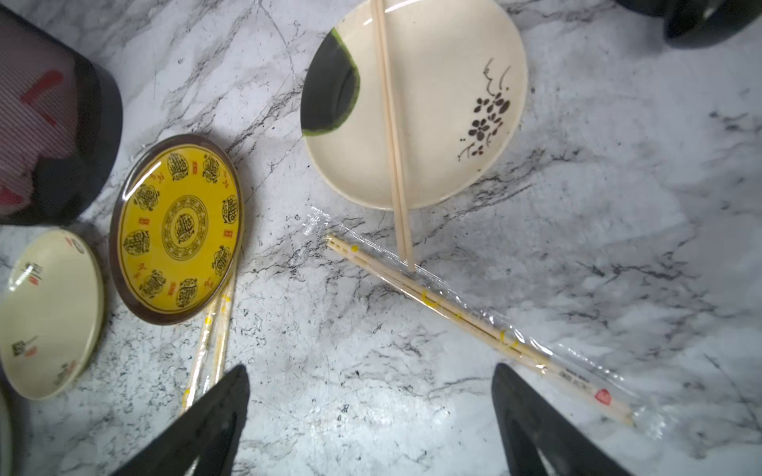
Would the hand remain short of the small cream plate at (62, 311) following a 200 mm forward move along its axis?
No.

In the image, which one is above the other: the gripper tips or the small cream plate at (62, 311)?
The small cream plate at (62, 311).

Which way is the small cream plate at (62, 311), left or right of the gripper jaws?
Left.

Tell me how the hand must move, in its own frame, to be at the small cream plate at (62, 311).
324 mm left; 107 mm down; 148 mm forward.

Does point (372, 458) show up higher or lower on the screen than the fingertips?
Lower.

